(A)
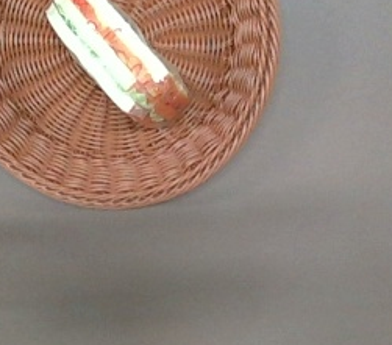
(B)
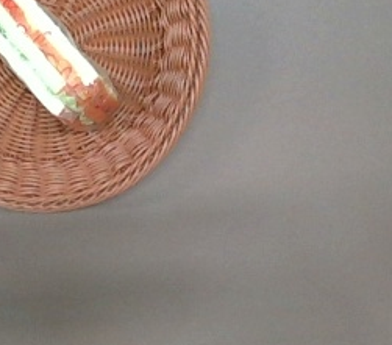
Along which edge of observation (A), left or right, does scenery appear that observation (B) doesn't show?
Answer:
left
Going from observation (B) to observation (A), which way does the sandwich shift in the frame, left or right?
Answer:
right
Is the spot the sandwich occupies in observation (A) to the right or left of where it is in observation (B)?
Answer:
right
